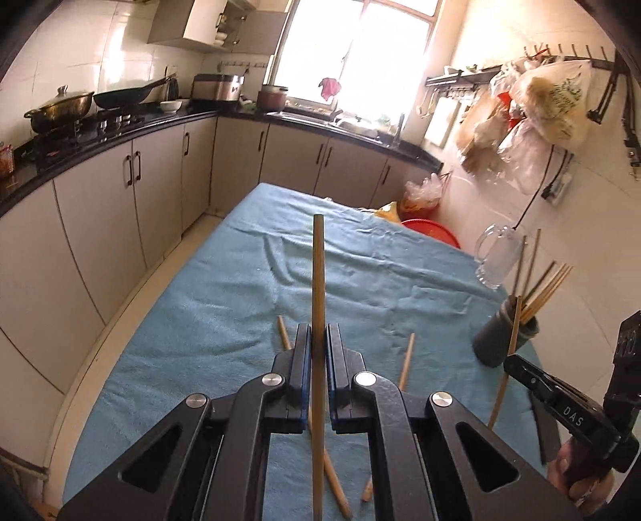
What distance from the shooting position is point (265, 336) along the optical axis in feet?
0.879

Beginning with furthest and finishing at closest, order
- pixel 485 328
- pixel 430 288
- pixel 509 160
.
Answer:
pixel 509 160 → pixel 430 288 → pixel 485 328

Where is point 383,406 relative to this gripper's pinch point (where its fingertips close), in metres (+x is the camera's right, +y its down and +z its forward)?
(0.019, 0.005, -0.069)

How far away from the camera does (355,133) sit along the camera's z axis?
135.5 cm

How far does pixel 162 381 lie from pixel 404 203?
1357mm

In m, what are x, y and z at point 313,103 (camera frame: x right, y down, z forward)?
(-0.044, -1.321, 1.685)

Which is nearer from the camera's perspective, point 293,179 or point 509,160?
point 509,160

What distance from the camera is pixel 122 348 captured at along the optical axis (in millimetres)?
765

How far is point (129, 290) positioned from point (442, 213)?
1654 millimetres

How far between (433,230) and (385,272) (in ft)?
2.251

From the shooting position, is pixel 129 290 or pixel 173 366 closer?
pixel 173 366

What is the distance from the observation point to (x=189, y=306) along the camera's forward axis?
262mm

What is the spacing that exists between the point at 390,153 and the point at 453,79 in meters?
0.655

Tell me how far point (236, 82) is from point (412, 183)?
126.4 cm

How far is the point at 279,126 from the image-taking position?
1279 mm

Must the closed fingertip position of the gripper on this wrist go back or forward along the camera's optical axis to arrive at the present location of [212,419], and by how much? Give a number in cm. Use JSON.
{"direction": "back", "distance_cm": 7.3}

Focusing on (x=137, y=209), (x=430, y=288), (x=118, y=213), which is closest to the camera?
(x=430, y=288)

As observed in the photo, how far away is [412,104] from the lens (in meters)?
1.482

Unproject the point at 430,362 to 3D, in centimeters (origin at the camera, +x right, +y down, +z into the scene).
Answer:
(15.5, 13.2, 29.7)

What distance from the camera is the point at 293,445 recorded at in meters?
0.181

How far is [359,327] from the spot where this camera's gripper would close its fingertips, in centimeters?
20.0

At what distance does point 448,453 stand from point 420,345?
1.006 ft

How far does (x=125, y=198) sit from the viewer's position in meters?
0.742

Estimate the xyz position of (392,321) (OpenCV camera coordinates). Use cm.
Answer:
(10.6, 7.9, 34.0)

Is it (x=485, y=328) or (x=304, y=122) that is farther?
(x=304, y=122)

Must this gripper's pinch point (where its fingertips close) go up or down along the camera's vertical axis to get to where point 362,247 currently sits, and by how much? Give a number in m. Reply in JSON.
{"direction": "up", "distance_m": 0.074}

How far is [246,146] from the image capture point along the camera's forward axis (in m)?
1.365
